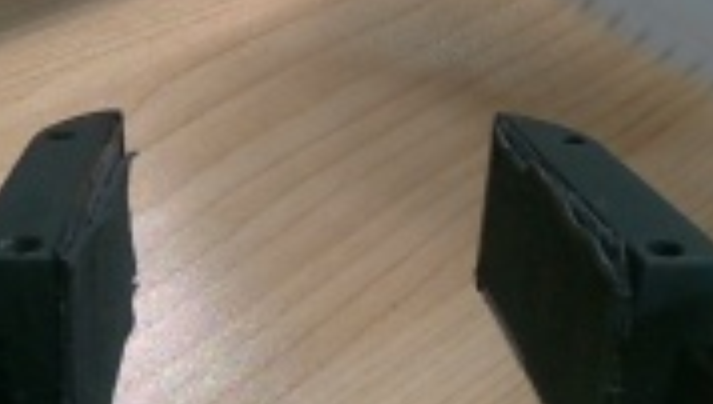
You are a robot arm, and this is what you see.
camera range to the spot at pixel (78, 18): 19.2 centimeters
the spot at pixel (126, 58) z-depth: 19.1 centimeters
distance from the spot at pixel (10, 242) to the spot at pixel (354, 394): 10.2 centimeters
